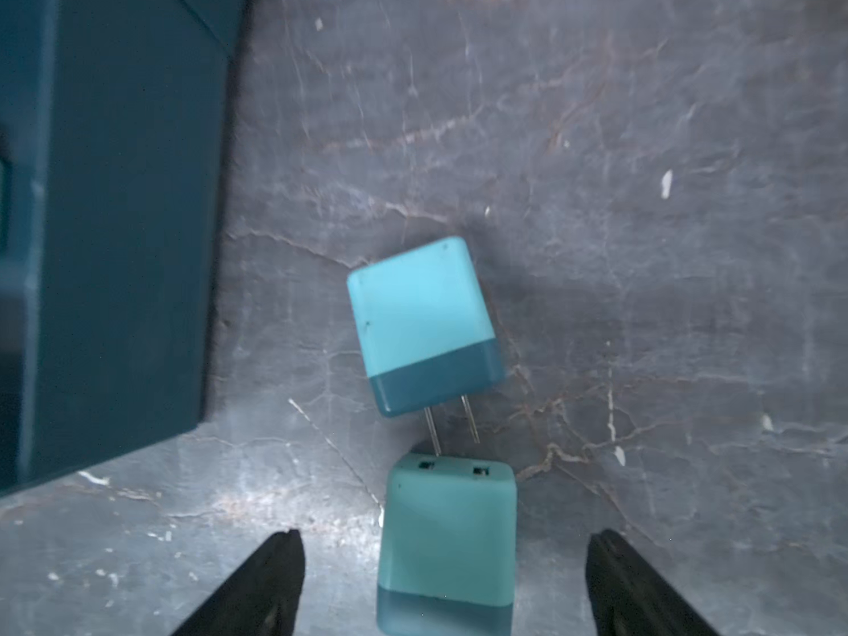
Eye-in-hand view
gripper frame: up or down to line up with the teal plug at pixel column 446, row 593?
Shift down.

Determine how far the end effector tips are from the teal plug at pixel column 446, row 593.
That's about 2.6 cm.

